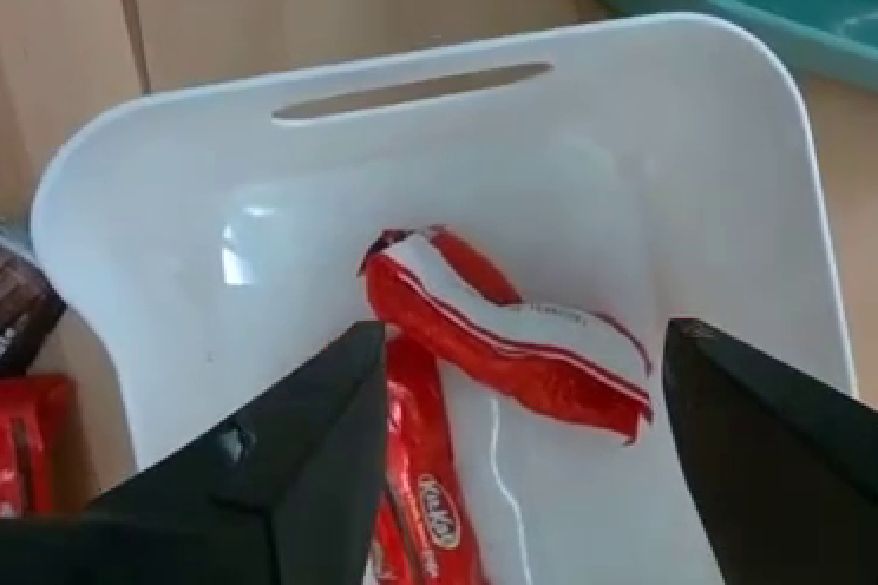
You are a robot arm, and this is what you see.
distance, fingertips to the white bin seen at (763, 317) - 77 millimetres
